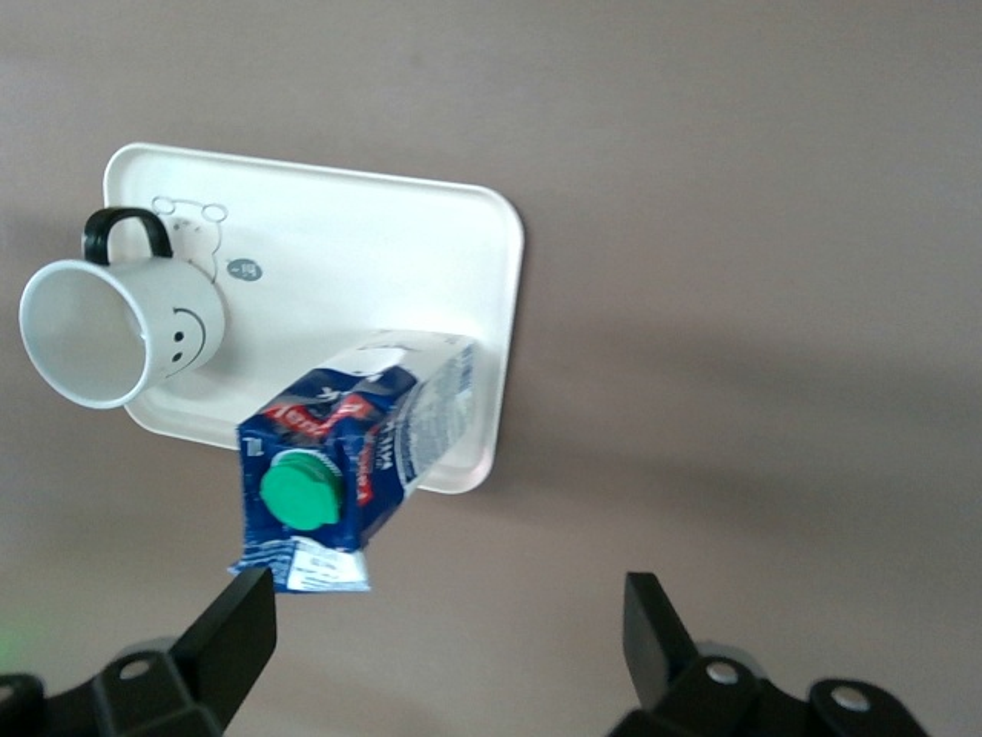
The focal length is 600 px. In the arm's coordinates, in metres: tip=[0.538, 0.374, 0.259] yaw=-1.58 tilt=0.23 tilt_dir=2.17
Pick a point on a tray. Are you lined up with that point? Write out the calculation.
Tray: at (318, 254)
Going straight down, the gripper lands at: (548, 364)
Error right in the image: about -0.167 m
Error up in the image: about 0.075 m
Image right, in the arm's axes = (cos(yaw), sin(yaw)) = (cos(-1.58), sin(-1.58)) = (-0.009, -1.000)
Image up, in the arm's axes = (-sin(yaw), cos(yaw)) = (1.000, -0.009)
Move = error right * image right + error up * image up = -0.167 * (-0.009, -1.000) + 0.075 * (1.000, -0.009) = (0.077, 0.166) m
New position = tip + move = (0.538, 0.374) + (0.077, 0.166) = (0.615, 0.540) m
Distance to move = sqrt(0.077^2 + 0.166^2) = 0.183 m
Lined up (within 0.02 m)? 0.183 >= 0.02, so no
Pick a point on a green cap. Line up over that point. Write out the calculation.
Green cap: at (301, 487)
Going straight down, the gripper lands at: (548, 364)
Error right in the image: about -0.084 m
Error up in the image: about -0.009 m
Image right, in the arm's axes = (cos(yaw), sin(yaw)) = (cos(-1.58), sin(-1.58)) = (-0.009, -1.000)
Image up, in the arm's axes = (-sin(yaw), cos(yaw)) = (1.000, -0.009)
Move = error right * image right + error up * image up = -0.084 * (-0.009, -1.000) + (-0.009) * (1.000, -0.009) = (-0.008, 0.084) m
New position = tip + move = (0.538, 0.374) + (-0.008, 0.084) = (0.530, 0.458) m
Distance to move = sqrt((-0.008)^2 + 0.084^2) = 0.084 m
Lined up before moving (within 0.02 m)? 0.084 >= 0.02, so no
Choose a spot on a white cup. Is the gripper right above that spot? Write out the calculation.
White cup: at (108, 330)
Going straight down, the gripper lands at: (548, 364)
Error right in the image: about -0.328 m
Error up in the image: about 0.021 m
Image right, in the arm's axes = (cos(yaw), sin(yaw)) = (cos(-1.58), sin(-1.58)) = (-0.009, -1.000)
Image up, in the arm's axes = (-sin(yaw), cos(yaw)) = (1.000, -0.009)
Move = error right * image right + error up * image up = -0.328 * (-0.009, -1.000) + 0.021 * (1.000, -0.009) = (0.024, 0.328) m
New position = tip + move = (0.538, 0.374) + (0.024, 0.328) = (0.562, 0.702) m
Distance to move = sqrt(0.024^2 + 0.328^2) = 0.329 m
Lined up (within 0.02 m)? 0.329 >= 0.02, so no
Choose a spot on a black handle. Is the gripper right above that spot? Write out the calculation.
Black handle: at (100, 221)
Going straight down, the gripper lands at: (548, 364)
Error right in the image: about -0.279 m
Error up in the image: about 0.100 m
Image right, in the arm's axes = (cos(yaw), sin(yaw)) = (cos(-1.58), sin(-1.58)) = (-0.009, -1.000)
Image up, in the arm's axes = (-sin(yaw), cos(yaw)) = (1.000, -0.009)
Move = error right * image right + error up * image up = -0.279 * (-0.009, -1.000) + 0.100 * (1.000, -0.009) = (0.103, 0.278) m
New position = tip + move = (0.538, 0.374) + (0.103, 0.278) = (0.641, 0.652) m
Distance to move = sqrt(0.103^2 + 0.278^2) = 0.296 m
Lined up (within 0.02 m)? 0.296 >= 0.02, so no
